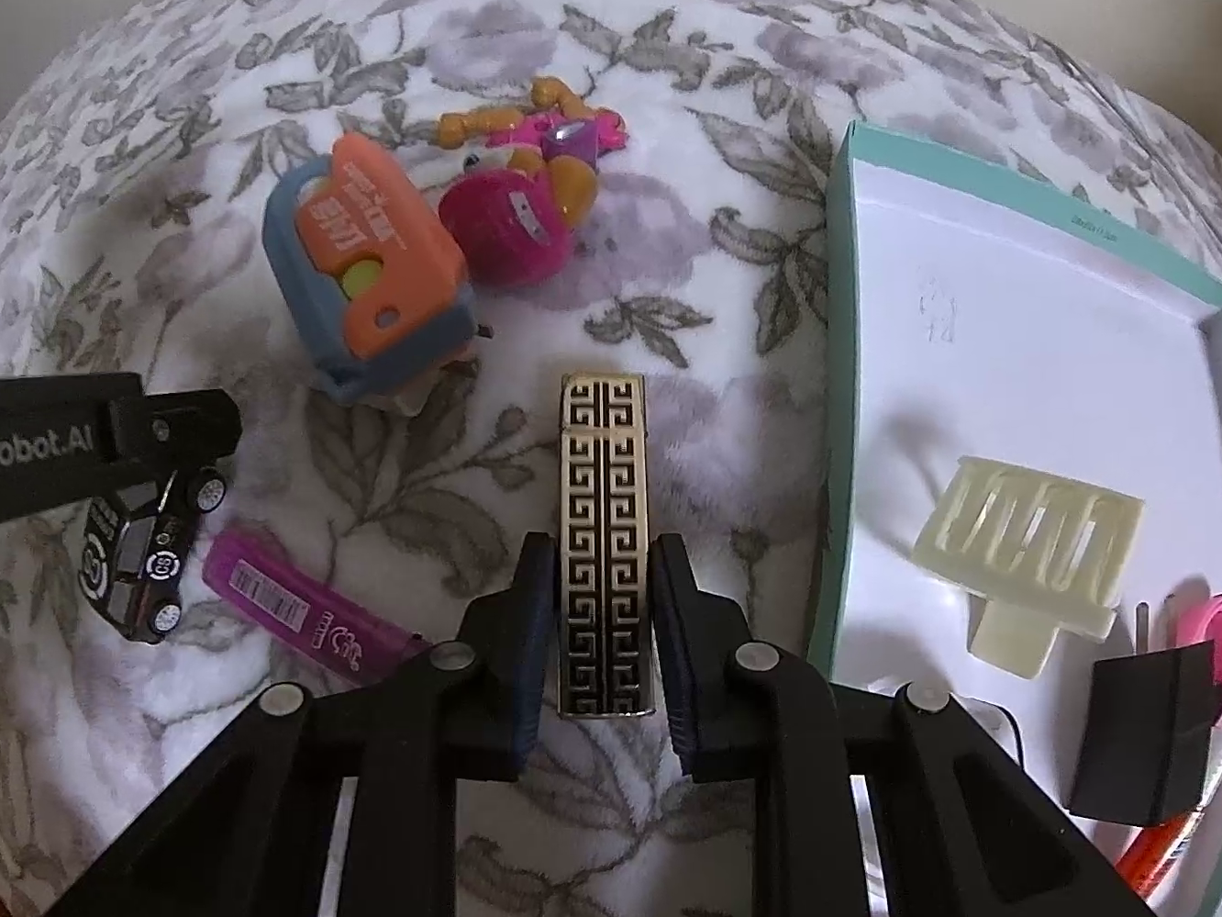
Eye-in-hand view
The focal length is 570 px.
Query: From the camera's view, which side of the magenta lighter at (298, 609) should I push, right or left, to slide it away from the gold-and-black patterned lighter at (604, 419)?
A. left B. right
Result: B
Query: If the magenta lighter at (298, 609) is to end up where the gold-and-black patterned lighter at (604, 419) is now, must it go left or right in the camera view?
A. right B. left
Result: A
